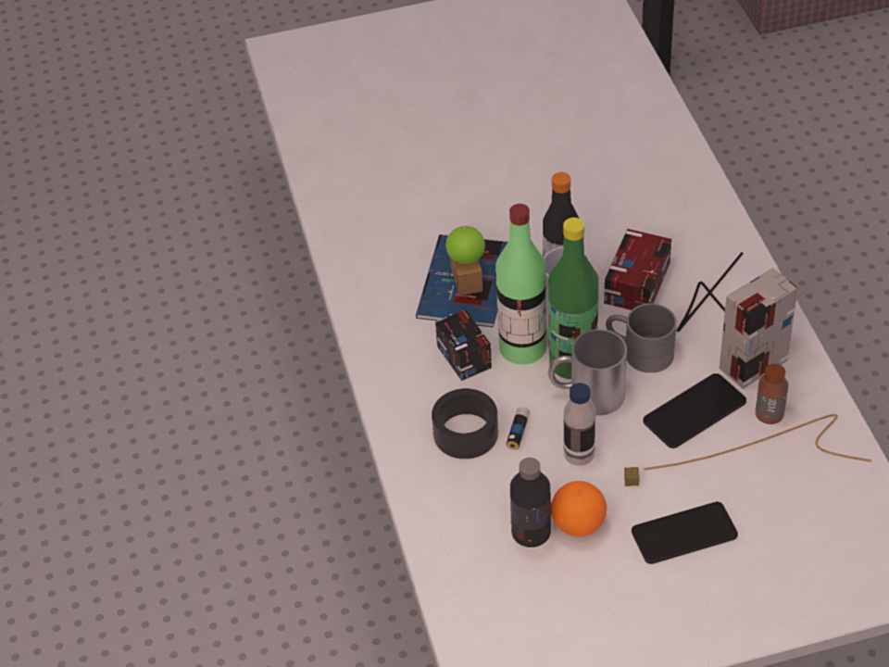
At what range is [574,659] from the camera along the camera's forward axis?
7.833ft

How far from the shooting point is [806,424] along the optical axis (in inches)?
103.94

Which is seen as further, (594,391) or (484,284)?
(484,284)

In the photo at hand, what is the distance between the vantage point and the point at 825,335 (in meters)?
3.563

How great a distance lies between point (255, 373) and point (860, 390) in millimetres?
1224

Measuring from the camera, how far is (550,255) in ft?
9.055

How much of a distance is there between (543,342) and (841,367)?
1002mm

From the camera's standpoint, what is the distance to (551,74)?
10.600 feet

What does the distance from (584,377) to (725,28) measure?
6.185 ft

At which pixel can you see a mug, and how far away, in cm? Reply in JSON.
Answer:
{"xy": [648, 336], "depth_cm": 277.4}

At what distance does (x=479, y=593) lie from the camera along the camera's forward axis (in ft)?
8.095

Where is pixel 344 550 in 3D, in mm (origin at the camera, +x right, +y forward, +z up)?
(-189, 3262, -408)

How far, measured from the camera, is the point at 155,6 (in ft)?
14.522

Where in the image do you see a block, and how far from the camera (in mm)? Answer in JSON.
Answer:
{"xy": [632, 476], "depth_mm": 2567}

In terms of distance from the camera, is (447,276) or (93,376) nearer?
(447,276)

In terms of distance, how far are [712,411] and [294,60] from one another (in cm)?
113.8

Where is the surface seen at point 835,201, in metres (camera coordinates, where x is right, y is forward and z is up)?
(0.862, 3.826, 0.291)

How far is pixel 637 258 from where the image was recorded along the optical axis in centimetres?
281.5

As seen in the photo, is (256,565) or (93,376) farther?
(93,376)
